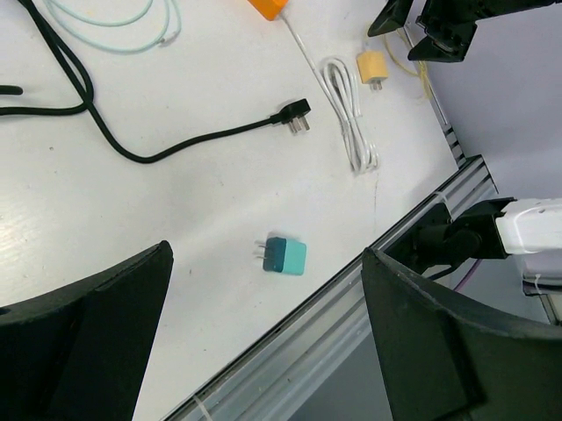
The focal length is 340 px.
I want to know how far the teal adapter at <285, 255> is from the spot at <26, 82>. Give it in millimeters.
311 millimeters.
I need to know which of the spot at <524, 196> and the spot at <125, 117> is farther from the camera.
The spot at <524, 196>.
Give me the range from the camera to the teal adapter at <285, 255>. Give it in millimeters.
406 millimeters.
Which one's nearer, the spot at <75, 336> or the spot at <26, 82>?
The spot at <75, 336>.
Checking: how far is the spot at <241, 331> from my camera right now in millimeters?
393 millimeters.
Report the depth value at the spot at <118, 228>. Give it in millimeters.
341 millimeters.
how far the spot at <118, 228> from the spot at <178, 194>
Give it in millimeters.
72 millimeters.
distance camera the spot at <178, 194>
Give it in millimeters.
377 millimeters.
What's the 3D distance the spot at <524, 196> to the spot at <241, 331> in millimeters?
639 millimeters.
